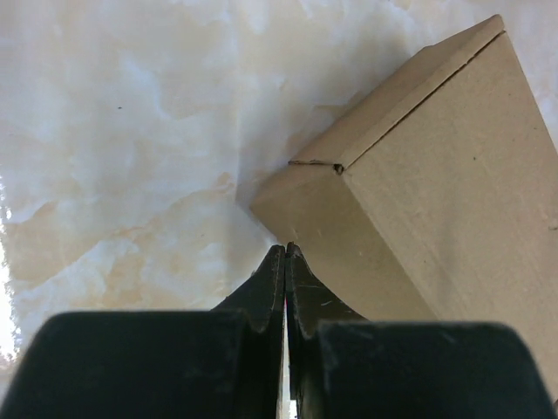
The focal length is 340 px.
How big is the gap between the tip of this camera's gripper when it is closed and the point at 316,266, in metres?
0.021

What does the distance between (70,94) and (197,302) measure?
0.102 m

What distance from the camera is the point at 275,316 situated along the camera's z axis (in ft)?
0.248

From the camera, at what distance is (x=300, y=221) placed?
0.144 metres

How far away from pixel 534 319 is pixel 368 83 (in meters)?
0.140

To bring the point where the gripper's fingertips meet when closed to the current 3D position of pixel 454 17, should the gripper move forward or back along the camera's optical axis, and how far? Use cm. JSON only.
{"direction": "forward", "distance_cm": 3.6}

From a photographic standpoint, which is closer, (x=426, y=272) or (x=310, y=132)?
(x=426, y=272)

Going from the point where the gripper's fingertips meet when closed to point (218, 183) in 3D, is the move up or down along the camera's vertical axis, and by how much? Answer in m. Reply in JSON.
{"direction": "up", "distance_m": 0.031}

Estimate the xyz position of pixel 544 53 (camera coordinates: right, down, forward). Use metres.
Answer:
(0.163, -0.097, 0.210)

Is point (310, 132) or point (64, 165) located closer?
point (64, 165)

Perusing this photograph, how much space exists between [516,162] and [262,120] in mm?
113

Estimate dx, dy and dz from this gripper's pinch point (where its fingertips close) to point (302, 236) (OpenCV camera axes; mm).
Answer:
(7, -8, 2)

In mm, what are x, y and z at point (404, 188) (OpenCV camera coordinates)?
(44, -8, 124)

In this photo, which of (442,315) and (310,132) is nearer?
(442,315)

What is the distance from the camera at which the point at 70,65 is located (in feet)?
0.429

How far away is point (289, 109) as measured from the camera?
0.531 ft

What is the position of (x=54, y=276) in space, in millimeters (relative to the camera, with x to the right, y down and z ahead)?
(-94, 27, 138)

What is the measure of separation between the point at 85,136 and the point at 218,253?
74 mm

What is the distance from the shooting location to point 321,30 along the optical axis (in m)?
0.162

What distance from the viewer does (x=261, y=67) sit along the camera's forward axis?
155 millimetres

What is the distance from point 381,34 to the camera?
6.78 inches

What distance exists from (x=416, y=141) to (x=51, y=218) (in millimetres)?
145

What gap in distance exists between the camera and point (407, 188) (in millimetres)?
124

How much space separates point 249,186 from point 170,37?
0.233ft

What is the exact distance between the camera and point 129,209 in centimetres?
14.4
